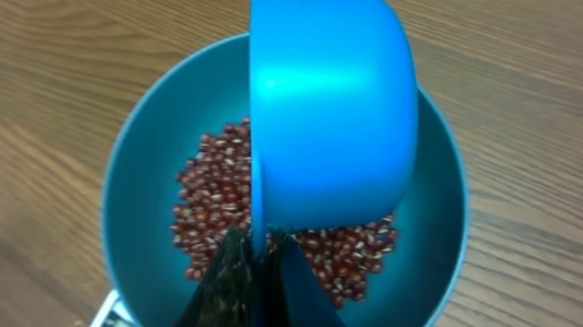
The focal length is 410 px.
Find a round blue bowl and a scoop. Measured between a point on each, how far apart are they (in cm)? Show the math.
Round blue bowl: at (195, 100), depth ~ 24.0 cm
Scoop: at (331, 69), depth ~ 10.7 cm
Difference across the image ~ 6.0 cm
Depth difference = 24.0 - 10.7 = 13.3 cm
Total distance = sqrt(difference across the image**2 + depth difference**2) = sqrt(6.0**2 + 13.3**2) = 14.6 cm
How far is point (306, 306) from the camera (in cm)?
6.1
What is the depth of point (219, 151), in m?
0.25
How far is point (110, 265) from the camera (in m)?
0.18
